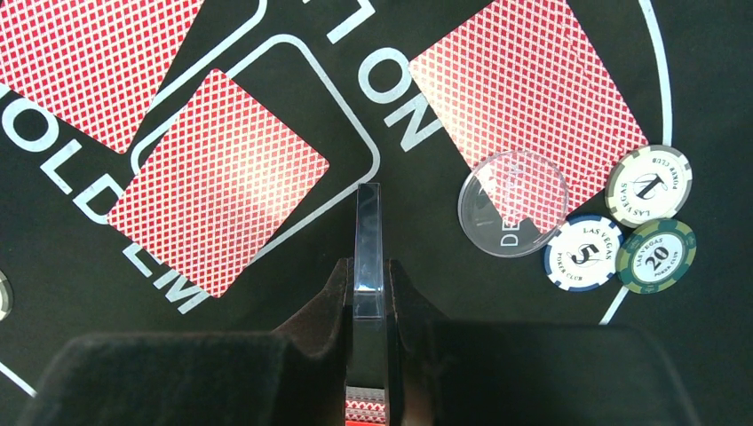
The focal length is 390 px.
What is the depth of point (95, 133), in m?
0.163
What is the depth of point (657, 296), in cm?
19.8
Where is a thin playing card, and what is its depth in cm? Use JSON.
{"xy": [231, 170], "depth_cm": 17.0}
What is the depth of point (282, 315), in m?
0.192
